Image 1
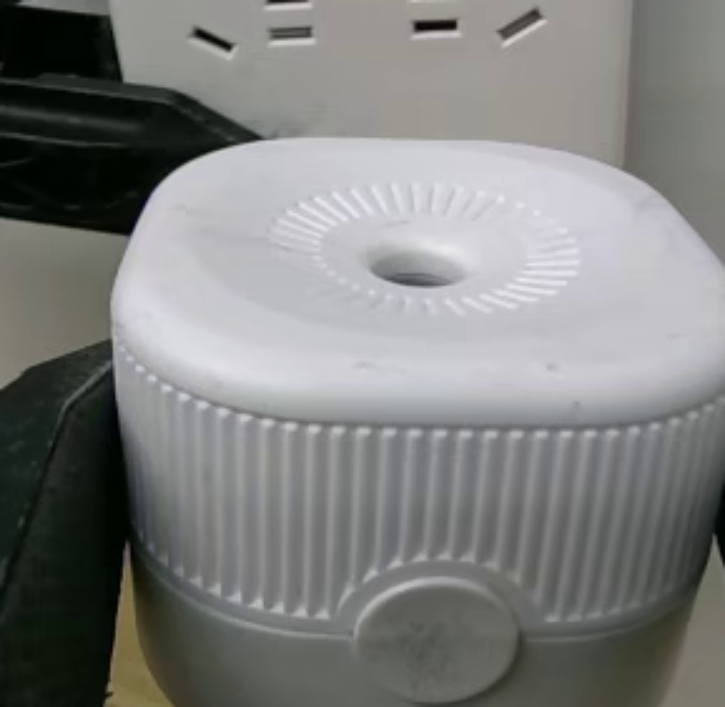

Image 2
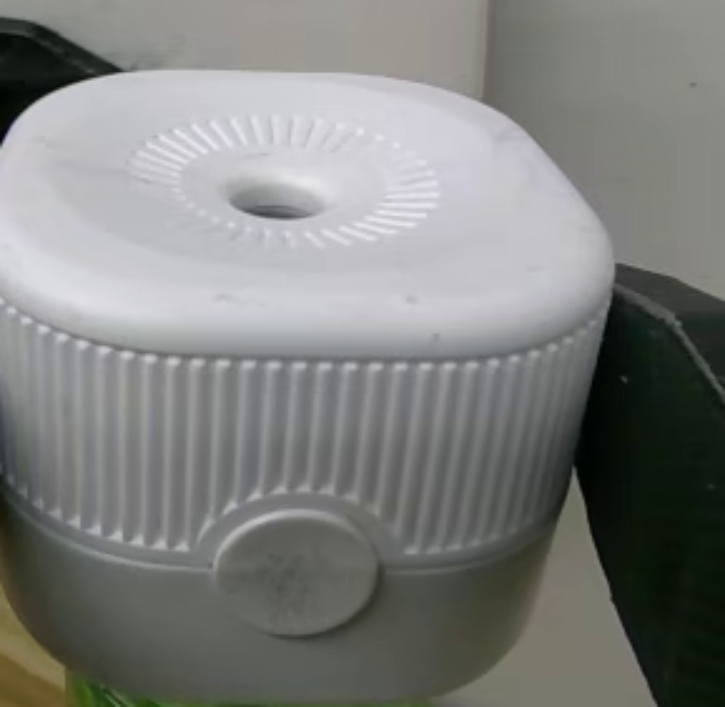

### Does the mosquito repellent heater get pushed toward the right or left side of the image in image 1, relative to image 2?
right

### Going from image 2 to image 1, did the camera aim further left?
yes

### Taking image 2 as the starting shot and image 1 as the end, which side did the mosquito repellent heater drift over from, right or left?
left

